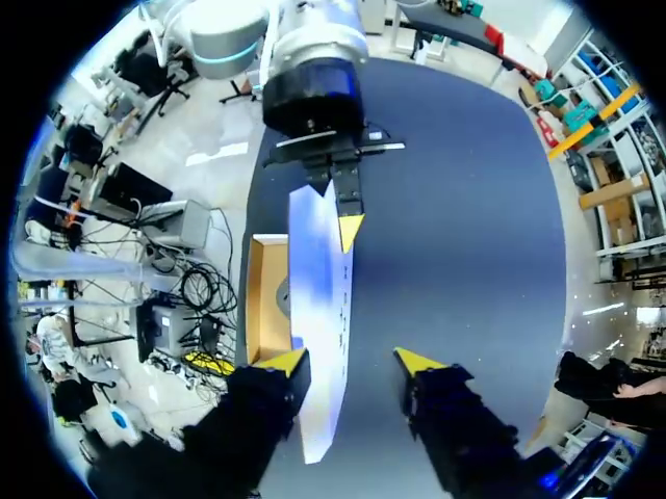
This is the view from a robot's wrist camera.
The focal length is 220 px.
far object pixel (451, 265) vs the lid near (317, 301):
Pixel (451, 265)
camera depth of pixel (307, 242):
13.5 centimetres
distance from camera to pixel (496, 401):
29.8 centimetres
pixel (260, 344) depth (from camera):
31.1 centimetres
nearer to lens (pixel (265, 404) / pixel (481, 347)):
Pixel (265, 404)
